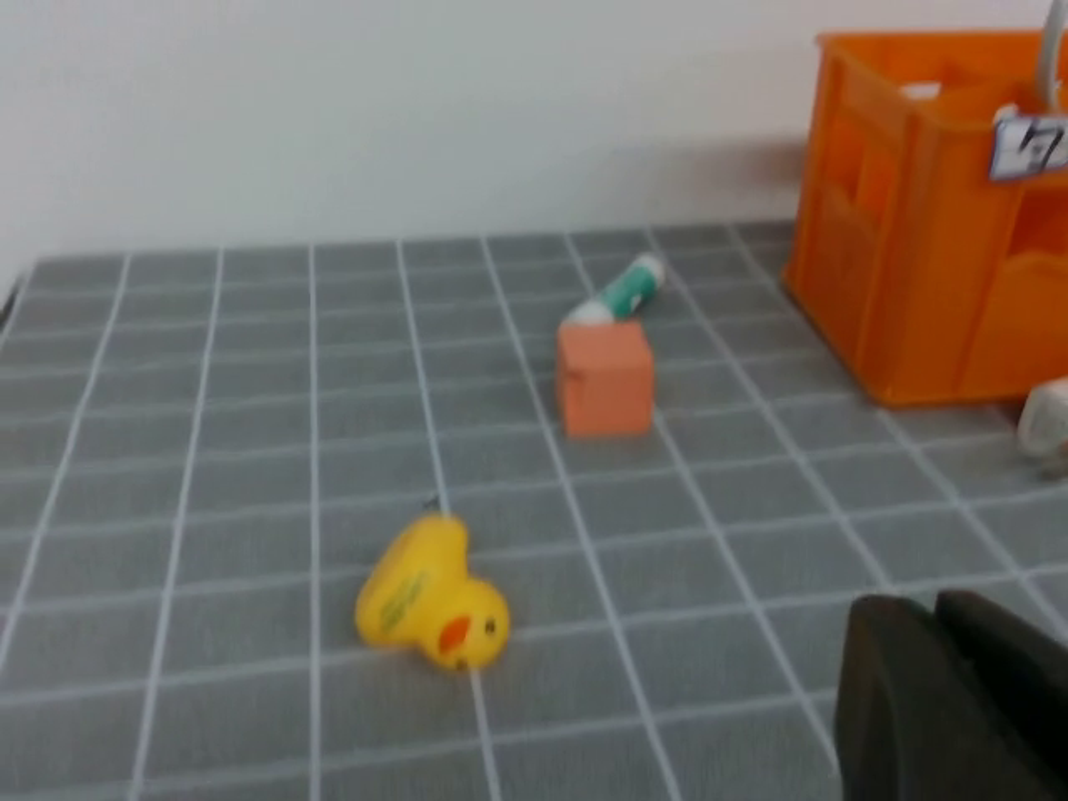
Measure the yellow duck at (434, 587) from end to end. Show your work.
Physical size ≈ 4.5 cm
Edges: (374, 569), (508, 609)
Size in the image = √((508 − 374)² + (609 − 569)²) = 140 px
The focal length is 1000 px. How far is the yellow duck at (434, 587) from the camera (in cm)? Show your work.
Depth = focal length × physical size ÷ size in the image = 1000 × 4.5 ÷ 140 = 32.1 cm
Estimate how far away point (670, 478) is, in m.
0.408
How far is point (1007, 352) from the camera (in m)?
0.433
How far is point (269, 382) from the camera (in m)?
0.473
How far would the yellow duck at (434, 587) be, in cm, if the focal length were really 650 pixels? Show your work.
Depth = focal length × physical size ÷ size in the image = 650 × 4.5 ÷ 140 = 20.9 cm
